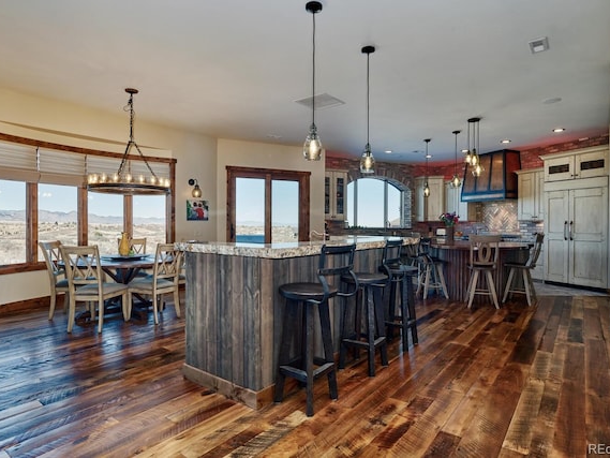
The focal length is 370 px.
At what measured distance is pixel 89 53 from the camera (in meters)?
3.47

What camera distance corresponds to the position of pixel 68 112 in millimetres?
5124

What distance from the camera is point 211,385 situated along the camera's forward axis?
2.60 m

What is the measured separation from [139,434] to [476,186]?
26.3 ft

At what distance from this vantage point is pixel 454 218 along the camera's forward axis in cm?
597

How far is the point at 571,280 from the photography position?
6416mm

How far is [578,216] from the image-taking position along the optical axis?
6.25m

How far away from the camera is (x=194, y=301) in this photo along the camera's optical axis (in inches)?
108

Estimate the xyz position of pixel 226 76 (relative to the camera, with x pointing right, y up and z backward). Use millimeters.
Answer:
(-845, 1650, -4003)

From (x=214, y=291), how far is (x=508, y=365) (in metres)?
2.41

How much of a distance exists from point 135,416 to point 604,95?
585cm

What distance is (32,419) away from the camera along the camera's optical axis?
86.8 inches

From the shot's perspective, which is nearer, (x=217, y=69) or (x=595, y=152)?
(x=217, y=69)

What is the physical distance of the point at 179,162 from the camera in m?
6.40

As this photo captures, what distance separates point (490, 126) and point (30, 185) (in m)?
6.82

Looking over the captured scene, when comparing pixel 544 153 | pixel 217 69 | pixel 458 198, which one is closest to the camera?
pixel 217 69

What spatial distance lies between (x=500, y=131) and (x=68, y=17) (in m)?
6.11

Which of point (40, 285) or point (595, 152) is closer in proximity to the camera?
point (40, 285)

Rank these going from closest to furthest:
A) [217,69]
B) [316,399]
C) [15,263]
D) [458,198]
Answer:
[316,399] < [217,69] < [15,263] < [458,198]

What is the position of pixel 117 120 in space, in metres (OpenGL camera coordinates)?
(-2.81, 1.62, -5.58)

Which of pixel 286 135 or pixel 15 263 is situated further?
pixel 286 135

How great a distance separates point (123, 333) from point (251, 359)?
2.18 meters

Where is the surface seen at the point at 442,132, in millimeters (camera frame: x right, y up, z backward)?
(2374, 1667, -6285)
